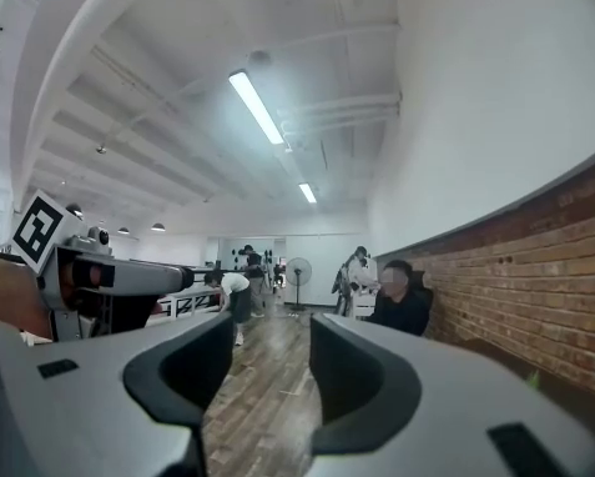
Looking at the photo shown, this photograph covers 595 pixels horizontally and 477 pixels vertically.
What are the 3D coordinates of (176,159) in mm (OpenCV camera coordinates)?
(-2438, -1600, 3124)

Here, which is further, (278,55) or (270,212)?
(270,212)

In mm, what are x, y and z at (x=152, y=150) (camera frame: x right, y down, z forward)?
(-2802, -1702, 2776)

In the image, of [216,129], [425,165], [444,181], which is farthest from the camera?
[216,129]

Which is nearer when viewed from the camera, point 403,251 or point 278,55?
point 278,55

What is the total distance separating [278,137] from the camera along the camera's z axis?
7.284 ft

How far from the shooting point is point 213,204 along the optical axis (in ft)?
16.645

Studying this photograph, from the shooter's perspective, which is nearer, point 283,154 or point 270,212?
point 283,154

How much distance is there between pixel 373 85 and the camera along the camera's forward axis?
1665 mm

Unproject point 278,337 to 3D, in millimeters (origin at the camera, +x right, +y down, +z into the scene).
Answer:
(-286, 1698, 3021)

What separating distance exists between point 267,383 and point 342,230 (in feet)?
13.269

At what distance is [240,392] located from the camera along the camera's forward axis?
149.7 centimetres

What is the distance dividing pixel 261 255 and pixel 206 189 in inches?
91.26

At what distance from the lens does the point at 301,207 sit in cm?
514.8

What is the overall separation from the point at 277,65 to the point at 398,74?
3.994ft

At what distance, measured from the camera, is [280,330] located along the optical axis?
3.382 m

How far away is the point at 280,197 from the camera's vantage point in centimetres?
518.9

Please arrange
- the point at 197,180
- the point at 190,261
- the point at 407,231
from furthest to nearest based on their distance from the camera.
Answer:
the point at 190,261 → the point at 197,180 → the point at 407,231

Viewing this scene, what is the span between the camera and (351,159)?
322.3 centimetres

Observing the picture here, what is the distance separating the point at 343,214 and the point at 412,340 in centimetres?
522.0

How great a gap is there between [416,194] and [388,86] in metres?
1.257

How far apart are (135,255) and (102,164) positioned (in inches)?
125.08

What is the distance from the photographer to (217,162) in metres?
3.574
